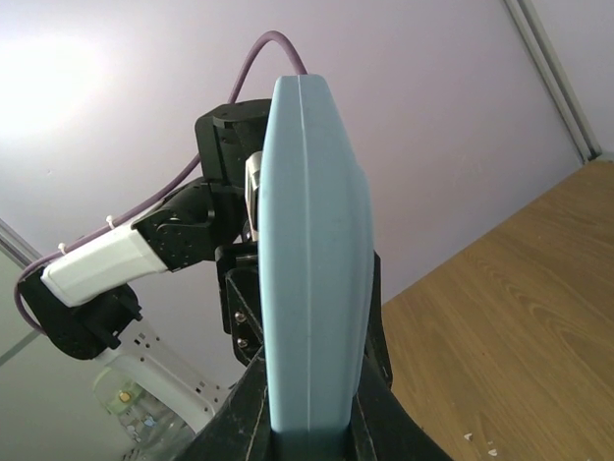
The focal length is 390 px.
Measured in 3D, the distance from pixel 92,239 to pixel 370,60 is 545 mm.
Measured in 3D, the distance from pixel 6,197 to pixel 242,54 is 524 mm.
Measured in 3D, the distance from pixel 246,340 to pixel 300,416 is 172 mm.
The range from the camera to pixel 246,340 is 231 mm.
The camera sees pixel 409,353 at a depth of 629 mm.
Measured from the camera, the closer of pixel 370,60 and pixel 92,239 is pixel 92,239.
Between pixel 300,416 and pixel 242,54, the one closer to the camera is pixel 300,416.
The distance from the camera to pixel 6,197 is 729 mm.
